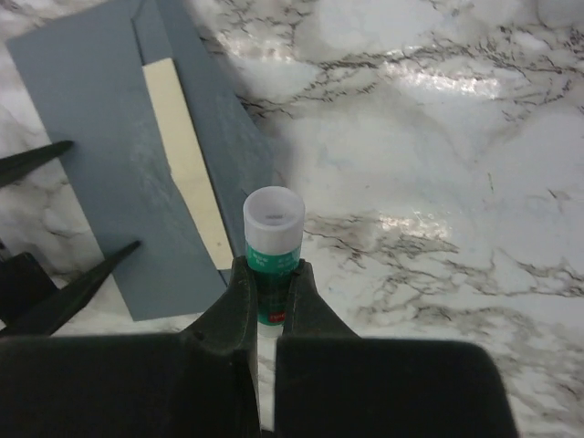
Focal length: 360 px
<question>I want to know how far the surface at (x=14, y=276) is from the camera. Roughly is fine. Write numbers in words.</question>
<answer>ten inches</answer>
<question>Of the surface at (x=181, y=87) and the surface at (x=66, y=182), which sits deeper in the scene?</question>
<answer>the surface at (x=66, y=182)</answer>
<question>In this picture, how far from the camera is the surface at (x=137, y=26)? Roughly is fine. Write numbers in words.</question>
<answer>nine inches</answer>
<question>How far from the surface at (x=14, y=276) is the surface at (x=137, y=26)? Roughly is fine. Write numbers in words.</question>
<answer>eight inches</answer>
